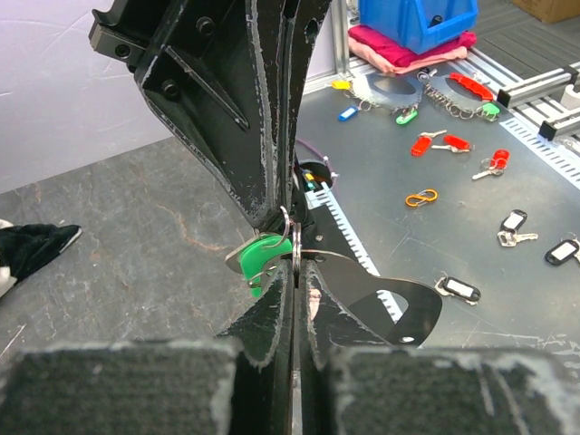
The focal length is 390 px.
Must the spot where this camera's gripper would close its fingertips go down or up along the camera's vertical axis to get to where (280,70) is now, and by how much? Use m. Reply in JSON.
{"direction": "up", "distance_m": 0.073}

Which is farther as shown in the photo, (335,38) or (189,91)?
(335,38)

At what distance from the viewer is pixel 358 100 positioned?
2.645 feet

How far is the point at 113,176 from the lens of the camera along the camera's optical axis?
0.777 m

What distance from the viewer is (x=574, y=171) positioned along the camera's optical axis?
59.4 cm

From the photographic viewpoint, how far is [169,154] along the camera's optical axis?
0.793m

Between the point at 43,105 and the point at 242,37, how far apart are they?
76.6 centimetres

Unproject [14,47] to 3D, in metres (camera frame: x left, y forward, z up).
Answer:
(0.468, 0.675, 0.289)

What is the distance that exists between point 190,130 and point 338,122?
25.17 inches

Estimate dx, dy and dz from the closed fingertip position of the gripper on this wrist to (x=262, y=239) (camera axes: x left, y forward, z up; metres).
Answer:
(0.013, 0.004, 0.010)

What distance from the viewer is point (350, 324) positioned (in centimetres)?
8.7

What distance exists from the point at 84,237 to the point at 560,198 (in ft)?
2.507

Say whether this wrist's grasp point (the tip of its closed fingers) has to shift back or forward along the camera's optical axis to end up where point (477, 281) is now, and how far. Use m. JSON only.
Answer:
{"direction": "forward", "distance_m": 0.355}

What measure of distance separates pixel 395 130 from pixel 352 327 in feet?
2.269

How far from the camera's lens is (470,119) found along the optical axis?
713 millimetres

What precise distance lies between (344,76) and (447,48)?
0.759ft

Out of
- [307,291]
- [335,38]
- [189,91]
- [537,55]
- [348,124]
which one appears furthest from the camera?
[537,55]

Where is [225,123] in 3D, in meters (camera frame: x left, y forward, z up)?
(0.025, 0.155, 0.037)

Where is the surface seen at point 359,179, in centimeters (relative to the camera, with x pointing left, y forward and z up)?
(-11.7, 65.9, 6.3)

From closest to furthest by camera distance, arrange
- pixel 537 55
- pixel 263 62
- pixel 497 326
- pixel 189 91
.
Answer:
1. pixel 263 62
2. pixel 189 91
3. pixel 497 326
4. pixel 537 55

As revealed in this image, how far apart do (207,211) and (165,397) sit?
2.144ft

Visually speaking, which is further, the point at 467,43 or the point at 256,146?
the point at 467,43

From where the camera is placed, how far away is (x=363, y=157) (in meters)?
0.693

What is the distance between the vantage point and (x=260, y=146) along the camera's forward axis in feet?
0.473

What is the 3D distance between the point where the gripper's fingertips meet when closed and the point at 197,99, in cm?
8.2

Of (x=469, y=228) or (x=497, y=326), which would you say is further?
(x=469, y=228)

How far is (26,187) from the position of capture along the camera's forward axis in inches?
31.48
